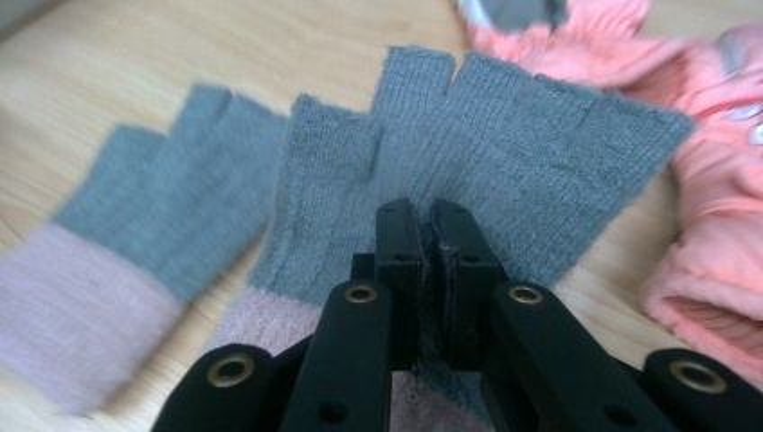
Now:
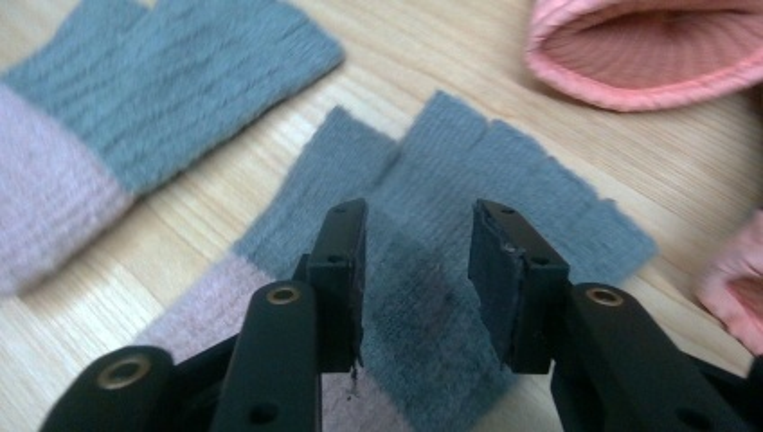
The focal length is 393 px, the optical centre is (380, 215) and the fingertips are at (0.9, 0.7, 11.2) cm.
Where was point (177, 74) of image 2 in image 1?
[203, 194]
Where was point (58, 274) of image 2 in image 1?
[132, 383]
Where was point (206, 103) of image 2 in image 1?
[231, 215]
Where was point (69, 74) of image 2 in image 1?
[111, 207]
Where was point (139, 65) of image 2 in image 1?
[169, 190]
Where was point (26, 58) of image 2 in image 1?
[69, 198]
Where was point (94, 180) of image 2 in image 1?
[154, 298]
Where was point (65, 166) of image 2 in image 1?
[128, 290]
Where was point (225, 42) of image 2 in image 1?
[237, 158]
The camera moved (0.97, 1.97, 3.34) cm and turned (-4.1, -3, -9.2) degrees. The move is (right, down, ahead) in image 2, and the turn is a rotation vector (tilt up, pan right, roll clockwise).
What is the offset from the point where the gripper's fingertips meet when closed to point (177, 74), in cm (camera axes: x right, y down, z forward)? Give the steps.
Same point in image 1: (203, 194)
Lens distortion: small
With the camera's turn undone = (203, 194) rotated by (4.1, 3, 9.2) degrees = (233, 140)
Disparity in y = 140 - 74 = 66 px
Pixels from centre = 140 - 215 = -75 px
Depth = (focal length × move down - pixels from centre × move ahead) / disparity = (393 × 1.97 - (-75) × 3.34) / 66 = (774.21 - (-250.5)) / 66 = 1024.71 / 66 = 15.5 cm
Right of the camera = (x - centre x) × depth / focal length = (177 - 380) × 15.5 / 393 = -8.0 cm
Down from the camera = (y - centre y) × depth / focal length = (74 - 215) × 15.5 / 393 = -5.6 cm
Offset = (right, down, depth) - fingertips = (-8.0, -5.6, 15.5) - (0.9, 0.7, 11.2) = (-8.9, -6.3, 4.3) cm
Is that point where the fingertips would close? no
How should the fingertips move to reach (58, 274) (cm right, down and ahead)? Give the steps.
Same point in image 1: (132, 383)
Lens distortion: small
With the camera's turn undone = (132, 383) rotated by (4.1, 3, 9.2) degrees = (145, 309)
Disparity in x = 145 - 58 = 87 px
Pixels from centre = 145 - 380 = -235 px
Depth = (focal length × move right - pixels from centre × move ahead) / disparity = (393 × 0.97 - (-235) × 3.34) / 87 = (381.21 - (-784.9)) / 87 = 1166.11 / 87 = 13.4 cm
Right of the camera = (x - centre x) × depth / focal length = (58 - 380) × 13.4 / 393 = -11.0 cm
Down from the camera = (y - centre y) × depth / focal length = (274 - 215) × 13.4 / 393 = 2.0 cm
Offset = (right, down, depth) - fingertips = (-11.0, 2.0, 13.4) - (0.9, 0.7, 11.2) = (-11.9, 1.3, 2.2) cm
Is that point where the fingertips would close? no
